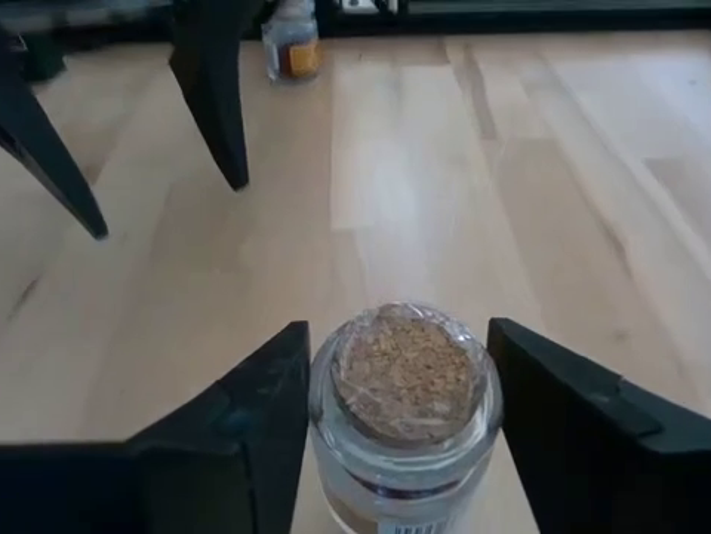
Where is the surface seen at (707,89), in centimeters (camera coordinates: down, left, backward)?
(-12.9, -25.7, -35.2)

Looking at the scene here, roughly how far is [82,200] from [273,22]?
0.761 feet

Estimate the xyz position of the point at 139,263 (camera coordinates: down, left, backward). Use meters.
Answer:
(-0.002, 0.107, -0.237)

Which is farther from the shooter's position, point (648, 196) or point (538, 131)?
point (538, 131)

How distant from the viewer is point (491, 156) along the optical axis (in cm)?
29.6

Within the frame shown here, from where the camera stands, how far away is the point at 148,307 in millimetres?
218

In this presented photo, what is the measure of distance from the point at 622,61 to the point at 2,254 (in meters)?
0.45

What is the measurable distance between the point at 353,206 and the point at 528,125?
142 millimetres

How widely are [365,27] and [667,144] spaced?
0.26 metres

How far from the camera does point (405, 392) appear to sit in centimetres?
8.9

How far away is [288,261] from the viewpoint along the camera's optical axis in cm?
23.6

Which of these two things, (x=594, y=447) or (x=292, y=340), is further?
(x=292, y=340)

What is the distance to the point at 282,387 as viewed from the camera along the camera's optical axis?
3.02 inches

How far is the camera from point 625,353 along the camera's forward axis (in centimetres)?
19.8

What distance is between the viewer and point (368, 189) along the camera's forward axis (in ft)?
0.90

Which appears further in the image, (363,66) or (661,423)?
(363,66)

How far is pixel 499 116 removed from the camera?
328 millimetres
